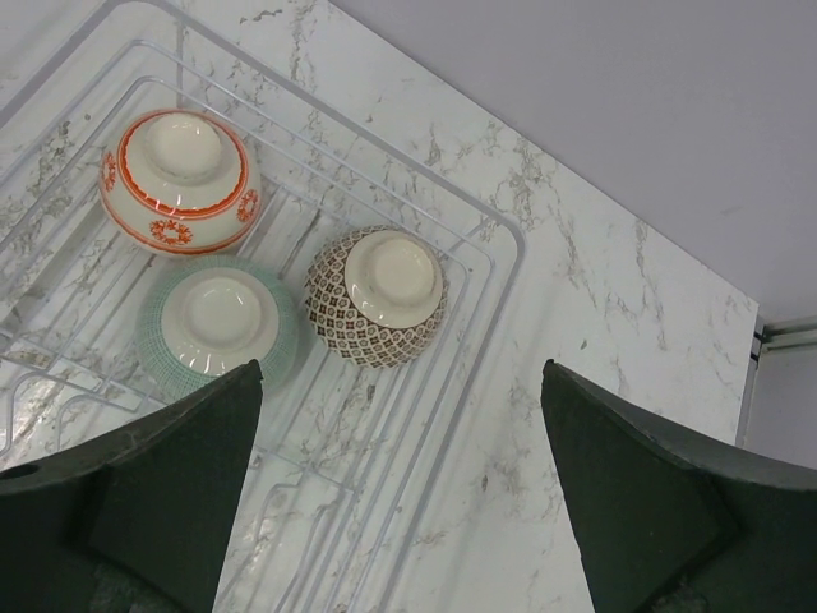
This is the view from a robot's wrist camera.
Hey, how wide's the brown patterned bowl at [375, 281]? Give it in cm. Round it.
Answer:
10 cm
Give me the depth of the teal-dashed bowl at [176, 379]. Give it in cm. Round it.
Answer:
31 cm
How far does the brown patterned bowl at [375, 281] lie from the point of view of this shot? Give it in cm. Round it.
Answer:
34 cm
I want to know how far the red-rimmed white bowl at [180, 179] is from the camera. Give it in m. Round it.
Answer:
0.32 m
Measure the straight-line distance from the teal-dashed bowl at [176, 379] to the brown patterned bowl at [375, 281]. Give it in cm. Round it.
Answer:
14 cm
